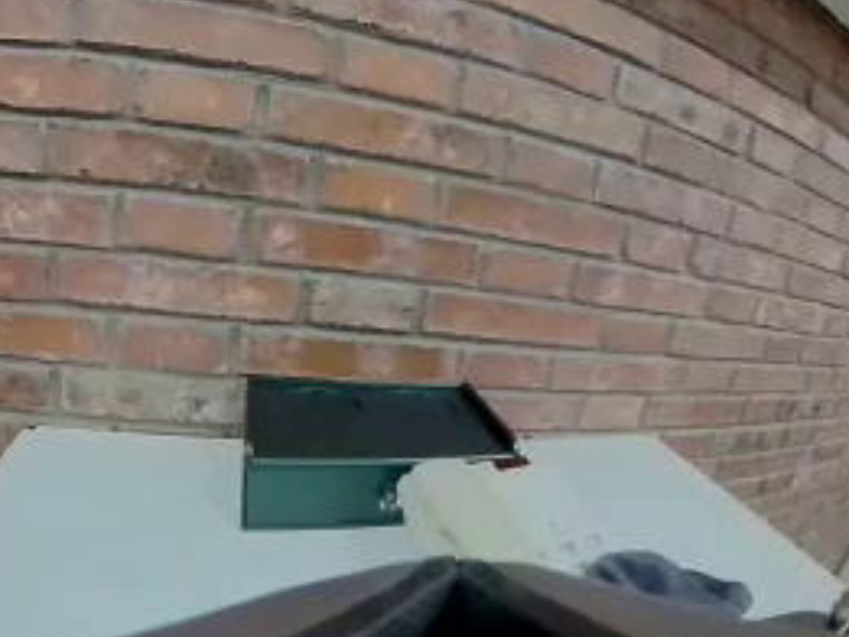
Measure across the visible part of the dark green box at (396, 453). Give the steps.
Real span ≈ 23.7 cm
Opposite edges: (245, 453), (515, 453)
Span in pixels = 515 - 245 = 270 px
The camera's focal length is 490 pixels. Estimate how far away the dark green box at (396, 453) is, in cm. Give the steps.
Depth = focal length × real span / span in pixels = 490 × 23.7 / 270 = 43.0 cm
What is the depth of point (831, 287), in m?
0.776
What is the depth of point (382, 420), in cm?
46.4
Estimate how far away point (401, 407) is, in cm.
49.8
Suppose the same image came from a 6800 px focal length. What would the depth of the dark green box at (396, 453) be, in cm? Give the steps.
Depth = focal length × real span / span in pixels = 6800 × 23.7 / 270 = 596.9 cm
